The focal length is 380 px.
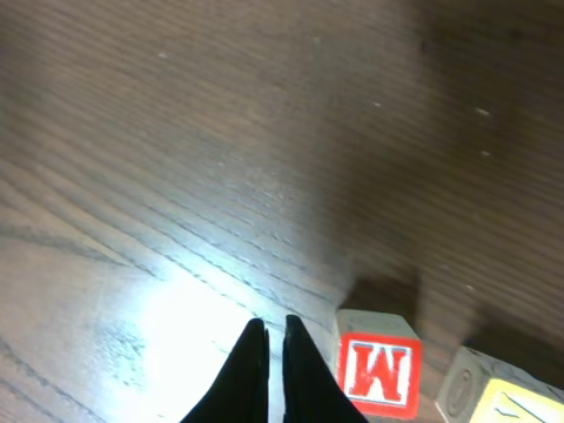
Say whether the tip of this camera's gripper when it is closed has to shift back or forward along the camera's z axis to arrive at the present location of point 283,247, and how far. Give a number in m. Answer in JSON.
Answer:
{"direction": "forward", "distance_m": 0.080}

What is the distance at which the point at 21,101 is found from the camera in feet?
0.596

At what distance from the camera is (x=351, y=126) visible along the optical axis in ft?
0.559

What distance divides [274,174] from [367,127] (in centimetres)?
4.6

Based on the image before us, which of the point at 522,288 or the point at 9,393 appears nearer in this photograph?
the point at 522,288

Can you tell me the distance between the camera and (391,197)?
0.558 feet

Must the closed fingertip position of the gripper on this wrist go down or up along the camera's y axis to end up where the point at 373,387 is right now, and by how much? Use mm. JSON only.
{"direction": "down", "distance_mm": 32}

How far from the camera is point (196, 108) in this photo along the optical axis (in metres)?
0.175

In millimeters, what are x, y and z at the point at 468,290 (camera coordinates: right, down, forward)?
(81, 35, 169)

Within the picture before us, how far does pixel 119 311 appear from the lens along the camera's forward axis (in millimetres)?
182

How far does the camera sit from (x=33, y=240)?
7.24 inches

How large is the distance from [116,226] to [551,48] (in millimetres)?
208

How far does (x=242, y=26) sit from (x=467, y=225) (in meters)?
0.133

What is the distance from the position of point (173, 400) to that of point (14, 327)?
0.089 meters

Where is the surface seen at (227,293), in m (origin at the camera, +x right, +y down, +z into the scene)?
(-0.025, 0.038, 0.177)

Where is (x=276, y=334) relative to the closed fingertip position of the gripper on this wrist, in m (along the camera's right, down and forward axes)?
(0.001, 0.022, 0.081)

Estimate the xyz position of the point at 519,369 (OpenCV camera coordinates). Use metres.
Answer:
(0.101, 0.067, 0.165)

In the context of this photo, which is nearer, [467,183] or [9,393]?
[467,183]

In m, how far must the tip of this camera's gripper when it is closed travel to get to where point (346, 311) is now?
0.084

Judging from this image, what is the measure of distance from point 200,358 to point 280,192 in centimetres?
8.8

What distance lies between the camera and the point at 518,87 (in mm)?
165

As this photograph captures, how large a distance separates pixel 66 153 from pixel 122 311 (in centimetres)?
8.2

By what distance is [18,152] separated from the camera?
0.183 m

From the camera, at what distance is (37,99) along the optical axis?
181 mm
